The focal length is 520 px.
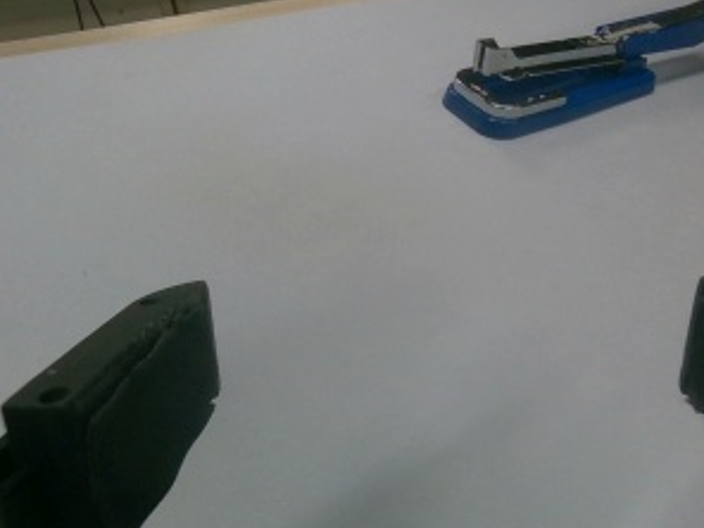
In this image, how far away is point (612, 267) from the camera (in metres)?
0.20

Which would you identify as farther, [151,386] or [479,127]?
[479,127]

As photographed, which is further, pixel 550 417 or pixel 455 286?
pixel 455 286

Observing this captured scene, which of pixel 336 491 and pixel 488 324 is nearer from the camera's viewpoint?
pixel 336 491

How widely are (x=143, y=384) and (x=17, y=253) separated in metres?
0.18

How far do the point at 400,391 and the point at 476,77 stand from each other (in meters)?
0.19

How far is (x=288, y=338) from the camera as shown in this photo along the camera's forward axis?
0.18m

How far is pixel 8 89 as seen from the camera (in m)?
0.32

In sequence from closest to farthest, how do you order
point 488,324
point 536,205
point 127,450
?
1. point 127,450
2. point 488,324
3. point 536,205

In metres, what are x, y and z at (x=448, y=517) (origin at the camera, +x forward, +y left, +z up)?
(0.136, -0.026, -0.068)

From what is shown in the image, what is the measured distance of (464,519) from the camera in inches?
5.35

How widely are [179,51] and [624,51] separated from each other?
283mm

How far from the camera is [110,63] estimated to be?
34.2 cm

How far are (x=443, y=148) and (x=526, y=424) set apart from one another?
6.15 inches

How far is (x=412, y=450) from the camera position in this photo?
0.15 m

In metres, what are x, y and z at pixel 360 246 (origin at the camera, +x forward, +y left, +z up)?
(0.214, -0.004, 0.007)

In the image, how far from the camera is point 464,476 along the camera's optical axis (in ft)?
0.47

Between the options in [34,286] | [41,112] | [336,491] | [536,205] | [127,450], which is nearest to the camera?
[127,450]

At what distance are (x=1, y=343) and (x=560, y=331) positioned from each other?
0.633 ft

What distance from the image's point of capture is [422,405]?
6.33 inches

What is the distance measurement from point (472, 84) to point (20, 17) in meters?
1.28

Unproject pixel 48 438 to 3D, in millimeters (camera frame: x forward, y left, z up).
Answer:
(60, 34, -20)

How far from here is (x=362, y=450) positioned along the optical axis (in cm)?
15.1
